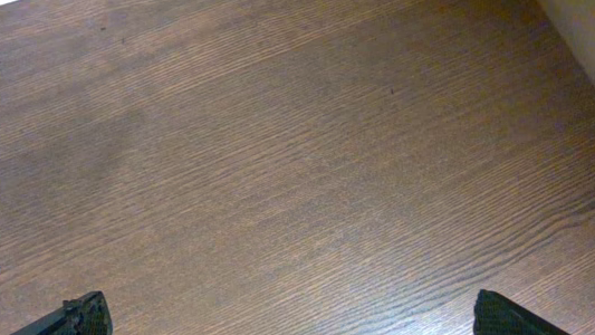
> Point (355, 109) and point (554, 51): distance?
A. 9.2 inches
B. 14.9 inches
A. 9.2 inches
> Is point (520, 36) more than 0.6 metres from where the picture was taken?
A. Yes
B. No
B. No
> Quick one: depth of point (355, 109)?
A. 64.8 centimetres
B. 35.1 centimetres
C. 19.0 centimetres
B. 35.1 centimetres
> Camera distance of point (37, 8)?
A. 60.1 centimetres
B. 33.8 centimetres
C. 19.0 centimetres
B. 33.8 centimetres
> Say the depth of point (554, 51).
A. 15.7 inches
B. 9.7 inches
A. 15.7 inches
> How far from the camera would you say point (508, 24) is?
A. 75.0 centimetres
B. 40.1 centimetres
B. 40.1 centimetres
